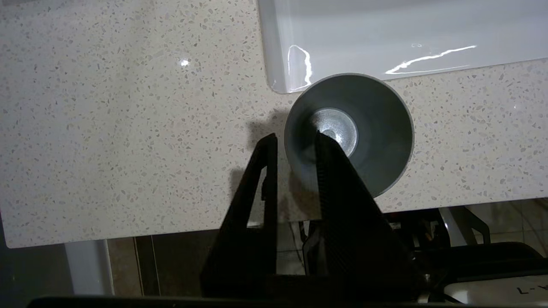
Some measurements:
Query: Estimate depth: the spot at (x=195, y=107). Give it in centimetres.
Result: Around 28.4 centimetres.
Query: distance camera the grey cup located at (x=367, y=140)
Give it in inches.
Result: It's roughly 9.6 inches from the lens.
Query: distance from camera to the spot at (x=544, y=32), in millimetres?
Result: Around 369 millimetres.
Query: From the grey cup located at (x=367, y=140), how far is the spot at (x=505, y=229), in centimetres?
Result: They're about 126.8 centimetres apart.
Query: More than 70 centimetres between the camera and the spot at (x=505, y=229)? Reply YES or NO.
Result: YES
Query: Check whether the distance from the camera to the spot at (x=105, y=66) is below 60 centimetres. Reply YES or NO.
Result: YES
